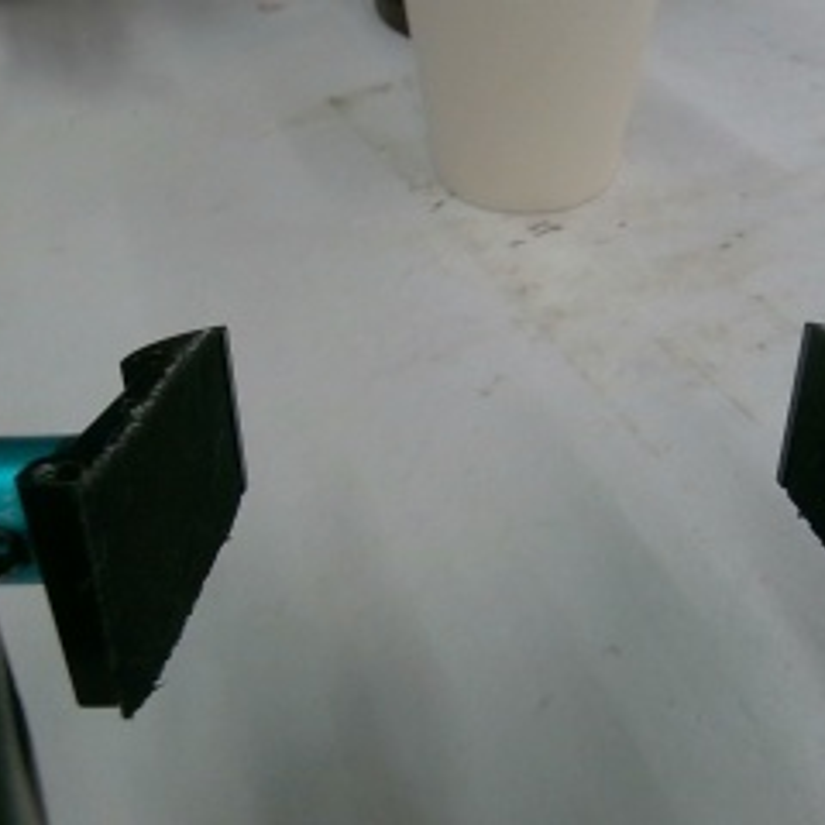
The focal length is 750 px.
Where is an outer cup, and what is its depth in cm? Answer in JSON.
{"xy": [527, 60], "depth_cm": 17.4}
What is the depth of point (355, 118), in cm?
24.3
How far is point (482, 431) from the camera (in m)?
0.153
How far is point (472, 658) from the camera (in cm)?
12.1
